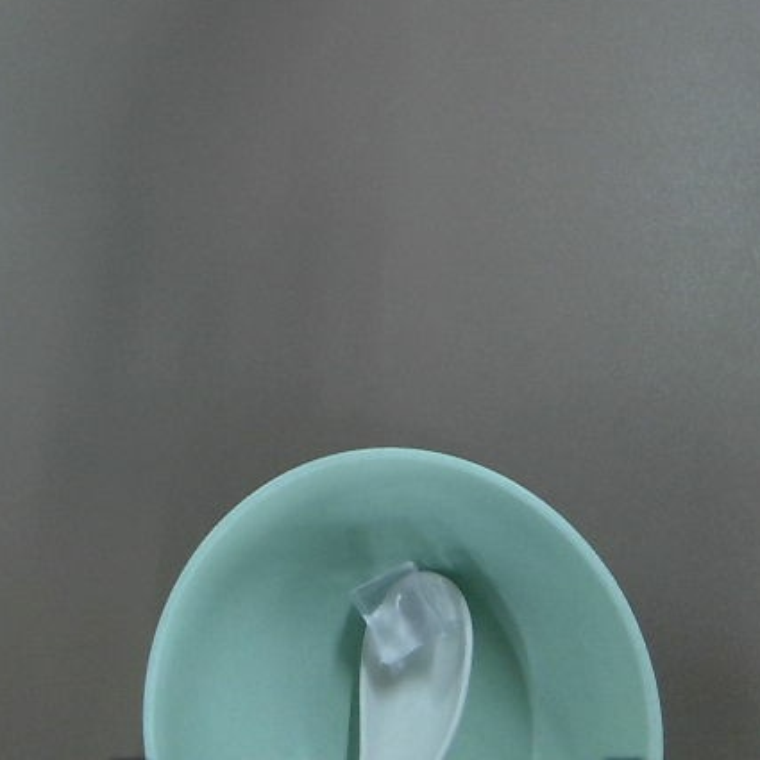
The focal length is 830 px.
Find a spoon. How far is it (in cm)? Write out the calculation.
Position in the image: (419, 630)
Opposite edges: (362, 663), (471, 663)
Size in pixels = 471 - 362 = 109 px
Real size ≈ 3.4 cm
Distance from the camera = focal length · real size / size in pixels = 830 · 3.4 / 109 = 25.9 cm
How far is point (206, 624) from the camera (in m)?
0.242
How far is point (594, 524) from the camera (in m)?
0.271
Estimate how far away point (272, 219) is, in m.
0.345
